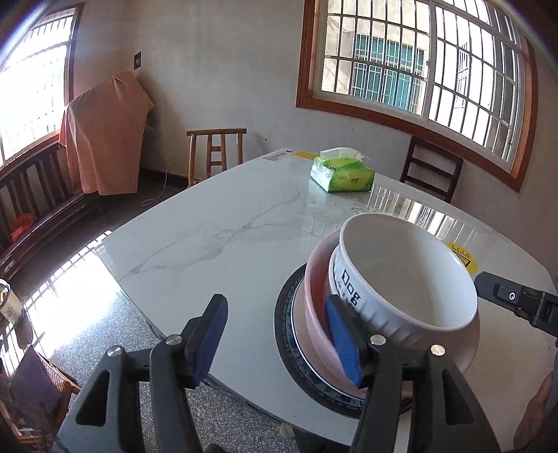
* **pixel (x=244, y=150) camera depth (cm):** 141.6
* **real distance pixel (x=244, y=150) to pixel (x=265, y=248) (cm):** 130.6
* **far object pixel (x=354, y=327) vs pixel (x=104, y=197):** pixel (x=104, y=197)
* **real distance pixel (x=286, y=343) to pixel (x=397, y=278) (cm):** 10.5
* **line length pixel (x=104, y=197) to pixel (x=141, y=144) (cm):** 66.2
